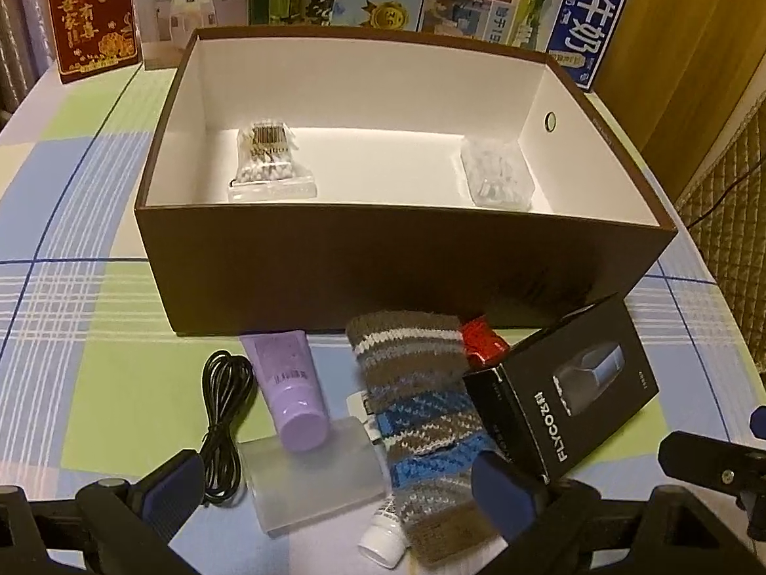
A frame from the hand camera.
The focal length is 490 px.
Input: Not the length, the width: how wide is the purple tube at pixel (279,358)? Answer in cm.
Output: roughly 3.2 cm
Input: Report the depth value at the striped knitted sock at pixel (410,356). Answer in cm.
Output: roughly 26.6 cm
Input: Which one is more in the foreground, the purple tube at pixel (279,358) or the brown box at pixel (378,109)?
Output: the purple tube
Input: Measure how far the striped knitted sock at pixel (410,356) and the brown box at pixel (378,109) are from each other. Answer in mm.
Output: roughly 296 mm
